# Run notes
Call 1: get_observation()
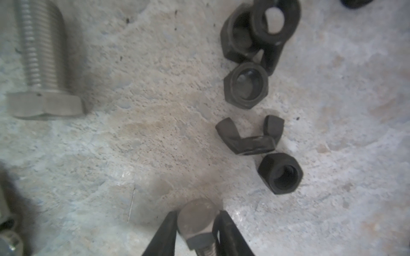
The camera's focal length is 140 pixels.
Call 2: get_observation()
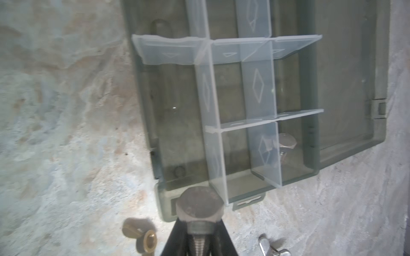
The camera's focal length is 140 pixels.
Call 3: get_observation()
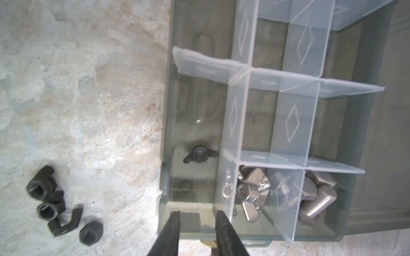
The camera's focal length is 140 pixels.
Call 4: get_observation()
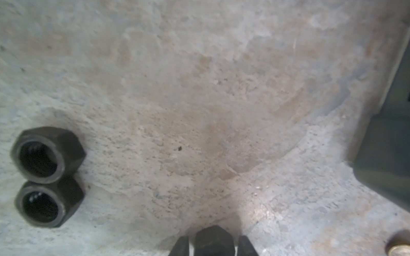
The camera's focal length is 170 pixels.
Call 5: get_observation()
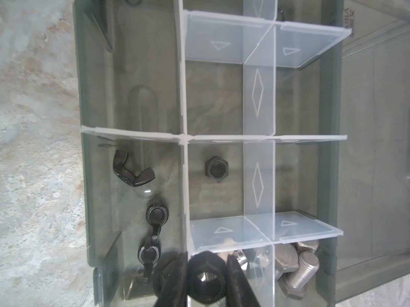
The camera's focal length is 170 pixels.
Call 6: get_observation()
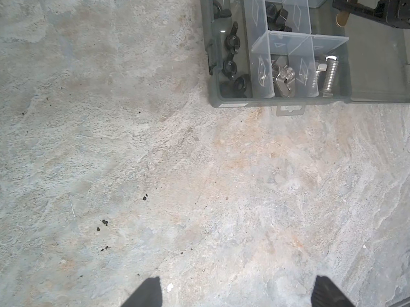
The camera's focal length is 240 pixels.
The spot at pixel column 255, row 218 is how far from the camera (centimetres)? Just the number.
32.2
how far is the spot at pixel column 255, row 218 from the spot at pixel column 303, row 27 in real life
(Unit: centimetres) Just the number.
25.2
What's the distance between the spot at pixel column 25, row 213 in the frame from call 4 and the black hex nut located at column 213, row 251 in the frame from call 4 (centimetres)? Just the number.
8.6
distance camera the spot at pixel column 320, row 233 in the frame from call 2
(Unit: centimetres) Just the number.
26.1
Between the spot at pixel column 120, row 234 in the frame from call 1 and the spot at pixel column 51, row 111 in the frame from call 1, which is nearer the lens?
spot at pixel column 51, row 111 in the frame from call 1
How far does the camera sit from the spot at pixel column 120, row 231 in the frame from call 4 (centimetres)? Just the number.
9.0
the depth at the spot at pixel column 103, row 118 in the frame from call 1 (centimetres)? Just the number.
8.0
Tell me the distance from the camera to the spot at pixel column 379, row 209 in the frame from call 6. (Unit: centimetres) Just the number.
37.5
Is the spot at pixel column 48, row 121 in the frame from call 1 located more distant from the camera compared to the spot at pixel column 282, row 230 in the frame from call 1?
no
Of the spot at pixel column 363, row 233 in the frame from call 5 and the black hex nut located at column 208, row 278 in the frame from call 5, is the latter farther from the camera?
no
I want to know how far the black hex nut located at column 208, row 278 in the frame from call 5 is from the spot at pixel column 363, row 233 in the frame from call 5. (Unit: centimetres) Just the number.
23.8
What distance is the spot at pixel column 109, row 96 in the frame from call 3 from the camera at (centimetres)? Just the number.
15.8
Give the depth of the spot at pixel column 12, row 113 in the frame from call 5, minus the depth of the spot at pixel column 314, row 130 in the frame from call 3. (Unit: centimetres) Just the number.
-4.2
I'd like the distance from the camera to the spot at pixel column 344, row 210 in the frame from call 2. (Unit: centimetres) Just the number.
27.2
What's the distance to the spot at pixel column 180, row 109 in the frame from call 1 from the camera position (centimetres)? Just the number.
8.2
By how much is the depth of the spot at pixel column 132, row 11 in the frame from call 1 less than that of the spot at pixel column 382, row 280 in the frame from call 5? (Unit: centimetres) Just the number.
12.4
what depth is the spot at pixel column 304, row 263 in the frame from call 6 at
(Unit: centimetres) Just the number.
33.5
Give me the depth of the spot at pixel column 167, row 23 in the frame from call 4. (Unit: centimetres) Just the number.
7.4
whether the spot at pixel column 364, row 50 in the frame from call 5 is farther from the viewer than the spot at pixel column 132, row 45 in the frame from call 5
yes
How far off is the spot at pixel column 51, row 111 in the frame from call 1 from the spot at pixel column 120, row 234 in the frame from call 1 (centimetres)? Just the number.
7.9
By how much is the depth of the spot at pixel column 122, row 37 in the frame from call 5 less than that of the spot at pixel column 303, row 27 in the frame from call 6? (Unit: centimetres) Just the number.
15.6
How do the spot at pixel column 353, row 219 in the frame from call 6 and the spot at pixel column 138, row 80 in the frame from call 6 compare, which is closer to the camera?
spot at pixel column 138, row 80 in the frame from call 6
